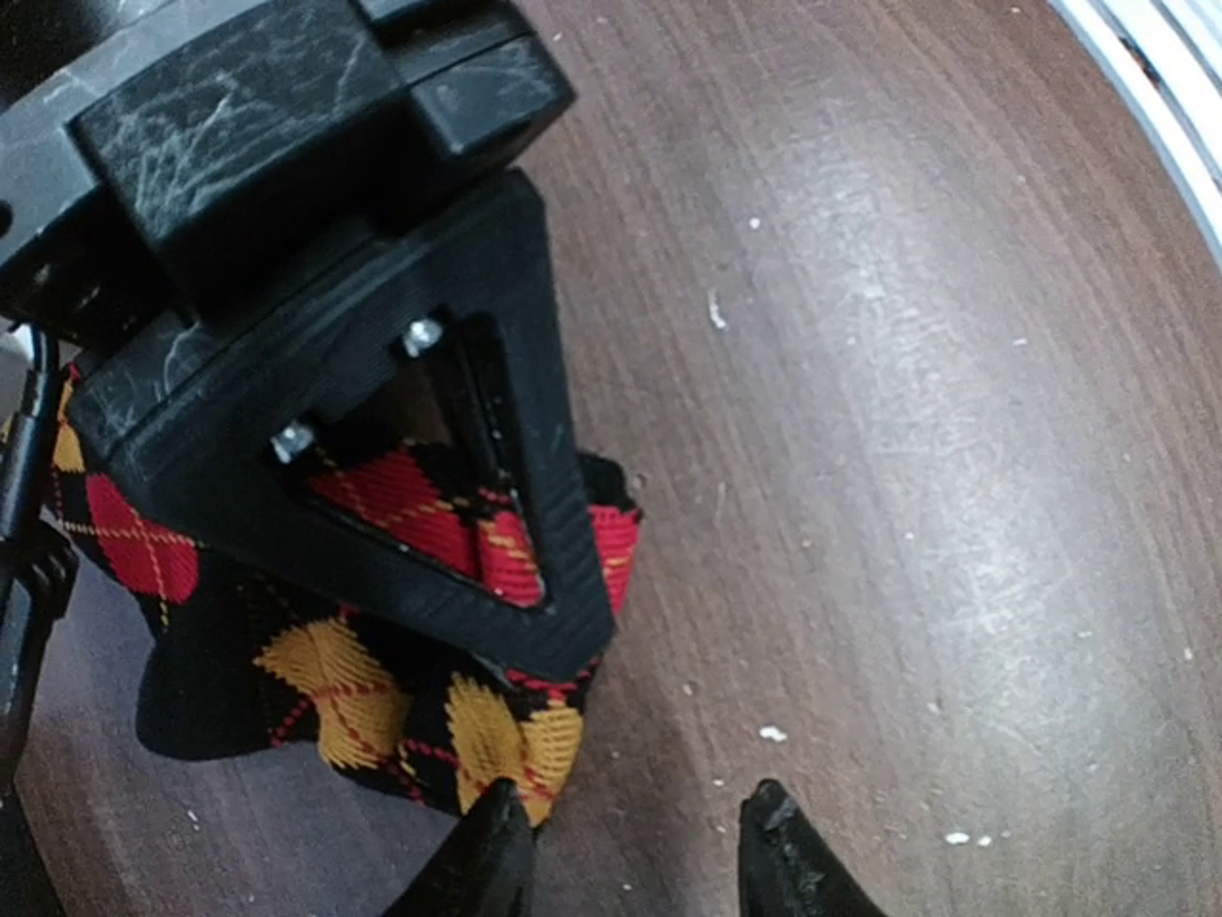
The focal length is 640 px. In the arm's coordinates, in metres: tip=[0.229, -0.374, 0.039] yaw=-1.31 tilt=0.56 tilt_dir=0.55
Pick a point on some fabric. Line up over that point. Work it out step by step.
Fabric: at (260, 663)
Spot straight below the gripper: (660, 754)
Error right in the image ≈ -0.090 m
Error up in the image ≈ 0.013 m
Image right, in the arm's axes = (cos(yaw), sin(yaw)) = (cos(-1.31), sin(-1.31)) = (0.258, -0.966)
Image up, in the arm's axes = (-sin(yaw), cos(yaw)) = (0.966, 0.258)
Move = error right × image right + error up × image up = -0.090 × (0.258, -0.966) + 0.013 × (0.966, 0.258) = (-0.011, 0.090) m
Goal = tip + move = (0.229, -0.374) + (-0.011, 0.090) = (0.218, -0.284) m
Length of the move = √((-0.011)² + 0.090²) = 0.091 m
Lined up before moving (within 0.02 m)? 0.091 ≥ 0.02, so no
